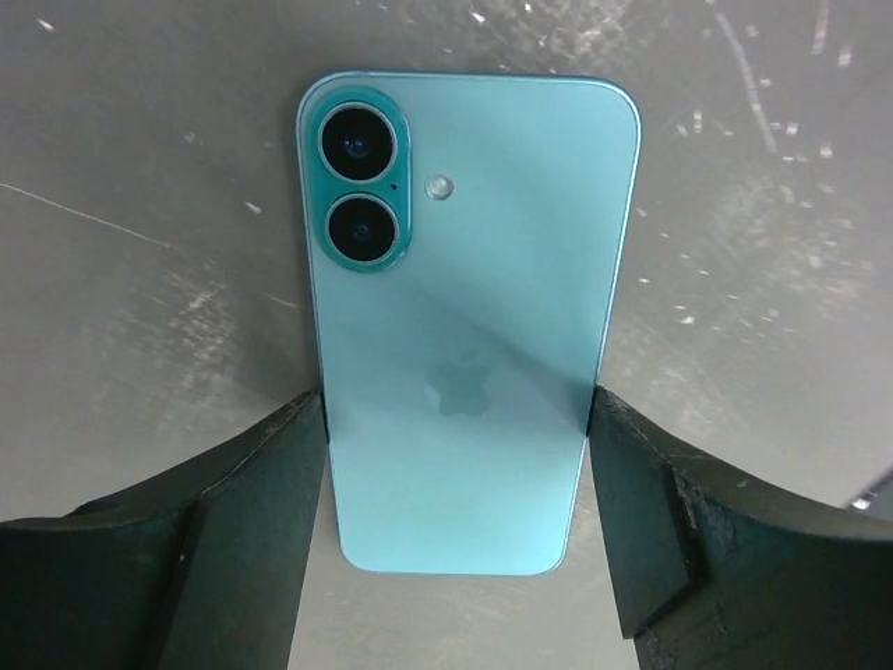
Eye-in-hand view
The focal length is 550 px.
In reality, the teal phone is 0.072 m wide.
